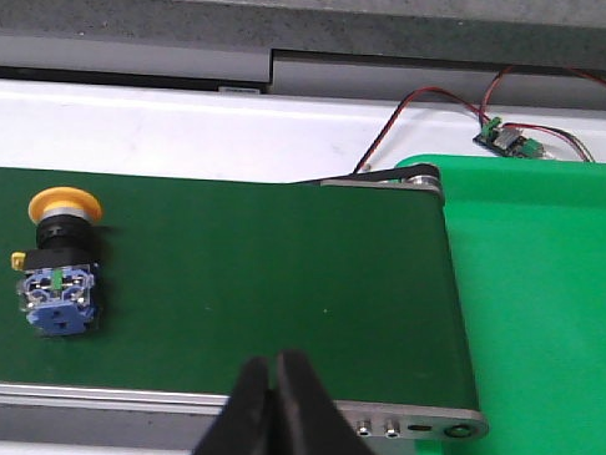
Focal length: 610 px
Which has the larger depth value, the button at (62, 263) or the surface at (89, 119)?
the surface at (89, 119)
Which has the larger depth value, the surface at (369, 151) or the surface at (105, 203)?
the surface at (369, 151)
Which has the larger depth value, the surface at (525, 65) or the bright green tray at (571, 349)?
the surface at (525, 65)
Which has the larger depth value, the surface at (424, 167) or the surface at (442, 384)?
the surface at (424, 167)
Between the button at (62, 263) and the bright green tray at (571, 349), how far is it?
~12.3 inches
